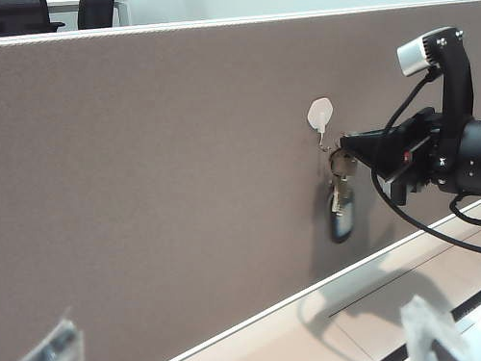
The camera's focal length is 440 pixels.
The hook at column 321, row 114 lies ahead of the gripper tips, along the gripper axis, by 338 millimetres.
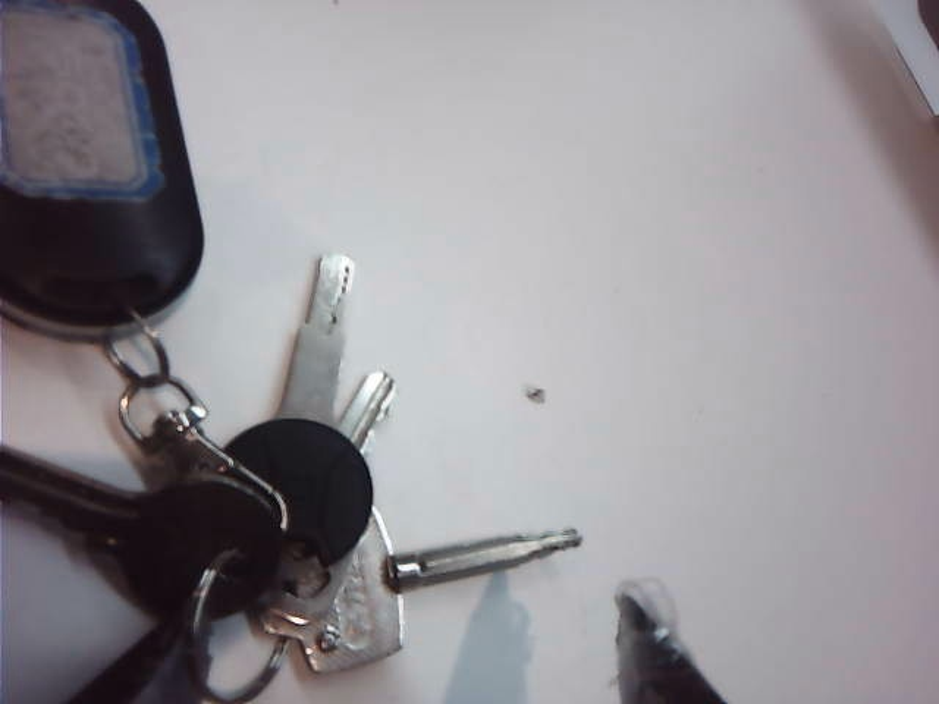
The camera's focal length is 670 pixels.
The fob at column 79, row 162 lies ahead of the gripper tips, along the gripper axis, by 39 millimetres.
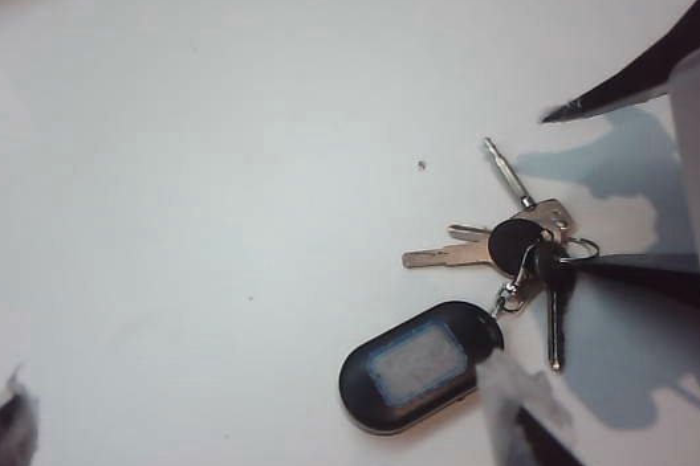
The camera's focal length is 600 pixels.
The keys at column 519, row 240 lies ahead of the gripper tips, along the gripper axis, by 158 millimetres.
